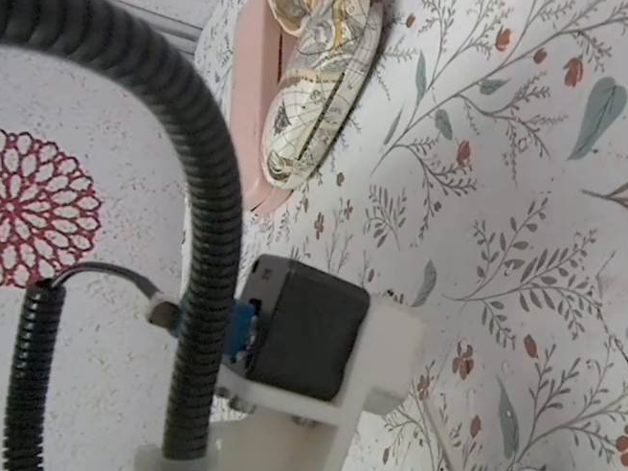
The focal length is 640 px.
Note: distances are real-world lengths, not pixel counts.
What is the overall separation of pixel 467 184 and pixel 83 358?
654mm

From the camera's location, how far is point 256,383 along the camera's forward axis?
17.2 centimetres

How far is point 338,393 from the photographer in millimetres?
177

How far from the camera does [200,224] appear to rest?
5.42 inches

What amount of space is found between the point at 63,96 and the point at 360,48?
2.005ft

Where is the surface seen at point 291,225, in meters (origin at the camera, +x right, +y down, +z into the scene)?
(-0.011, -0.007, 0.519)

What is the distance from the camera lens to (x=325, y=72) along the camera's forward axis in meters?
0.405

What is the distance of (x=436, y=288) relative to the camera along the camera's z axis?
319 mm

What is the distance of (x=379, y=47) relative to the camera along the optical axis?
16.28 inches

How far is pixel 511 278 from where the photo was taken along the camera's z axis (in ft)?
0.862

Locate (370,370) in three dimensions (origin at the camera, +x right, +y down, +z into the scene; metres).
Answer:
(0.016, 0.035, 0.178)

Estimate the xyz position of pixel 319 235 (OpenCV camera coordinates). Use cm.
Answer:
(0.8, 0.0, 46.8)

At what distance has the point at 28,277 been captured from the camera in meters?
0.856

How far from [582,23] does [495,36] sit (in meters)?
0.060

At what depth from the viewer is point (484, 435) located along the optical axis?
0.268m

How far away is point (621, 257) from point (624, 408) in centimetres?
5.0
